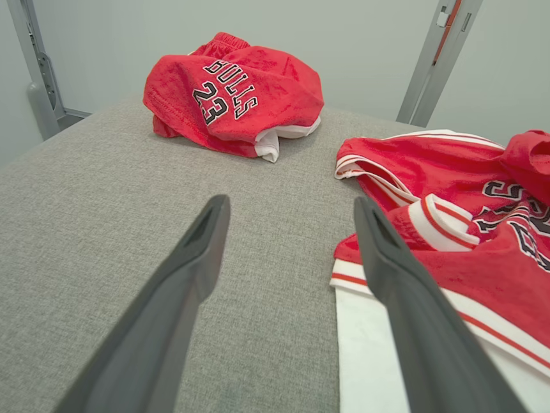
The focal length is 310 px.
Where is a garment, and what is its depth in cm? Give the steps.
Pixel: (232, 96)
Edges: (150, 73), (318, 118)
Size in pixels = sqrt((318 - 150)^2 + (118 - 73)^2) = 174 px
True size: about 17.1 cm
Distance from the camera = focal length * true size / size in pixels = 310 * 17.1 / 174 = 30.5 cm
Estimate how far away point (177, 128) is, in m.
0.308
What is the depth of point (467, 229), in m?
0.203
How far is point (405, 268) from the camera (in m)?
0.077
